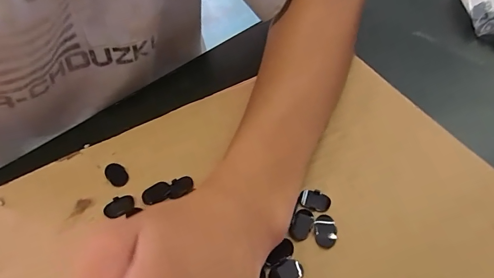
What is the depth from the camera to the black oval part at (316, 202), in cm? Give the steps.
Edge pixels: (299, 195), (330, 206)
Physical span across the view ≈ 2.2 cm
Apparent span = √((330 − 299)² + (206 − 195)²) = 33 px
Focal length ≈ 360 px
Distance from the camera = focal length × physical span / apparent span = 360 × 2.2 / 33 = 24.0 cm
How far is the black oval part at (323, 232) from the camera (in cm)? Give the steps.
Edge pixels: (325, 214), (325, 249)
Physical span across the view ≈ 2.2 cm
Apparent span = 249 − 214 = 35 px
Distance from the camera = focal length × physical span / apparent span = 360 × 2.2 / 35 = 22.6 cm
